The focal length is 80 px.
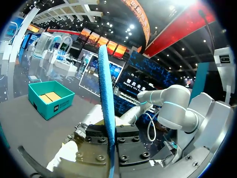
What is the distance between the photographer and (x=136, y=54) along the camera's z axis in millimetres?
2177

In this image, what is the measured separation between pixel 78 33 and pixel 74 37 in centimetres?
52.4

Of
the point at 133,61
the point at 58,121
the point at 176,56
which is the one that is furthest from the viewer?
the point at 176,56

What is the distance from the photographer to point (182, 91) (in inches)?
8.42

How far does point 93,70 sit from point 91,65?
46.4 cm

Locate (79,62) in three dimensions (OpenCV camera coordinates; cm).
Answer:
(-278.5, -201.2, 533.0)

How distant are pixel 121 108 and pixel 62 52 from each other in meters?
5.475

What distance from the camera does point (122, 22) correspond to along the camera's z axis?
3658 millimetres

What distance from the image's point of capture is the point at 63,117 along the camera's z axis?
0.495 meters

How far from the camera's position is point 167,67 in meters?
6.045

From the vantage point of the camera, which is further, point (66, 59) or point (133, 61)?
point (66, 59)

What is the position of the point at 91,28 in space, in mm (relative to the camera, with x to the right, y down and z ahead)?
(-2037, -5040, 4992)

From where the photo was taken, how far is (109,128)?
0.072 meters

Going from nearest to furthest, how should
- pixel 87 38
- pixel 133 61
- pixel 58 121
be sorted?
1. pixel 58 121
2. pixel 133 61
3. pixel 87 38

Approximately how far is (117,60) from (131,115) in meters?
5.845

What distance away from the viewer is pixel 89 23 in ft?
14.079

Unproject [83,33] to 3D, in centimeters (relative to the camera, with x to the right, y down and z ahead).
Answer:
(-273.3, -470.7, 501.0)

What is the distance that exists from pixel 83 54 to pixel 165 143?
6.663 metres

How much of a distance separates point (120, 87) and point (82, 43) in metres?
5.486

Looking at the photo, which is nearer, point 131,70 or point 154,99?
point 154,99

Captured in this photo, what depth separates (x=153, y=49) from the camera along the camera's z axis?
14.555ft

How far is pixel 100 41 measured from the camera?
5465 millimetres

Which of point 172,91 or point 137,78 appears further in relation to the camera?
point 137,78
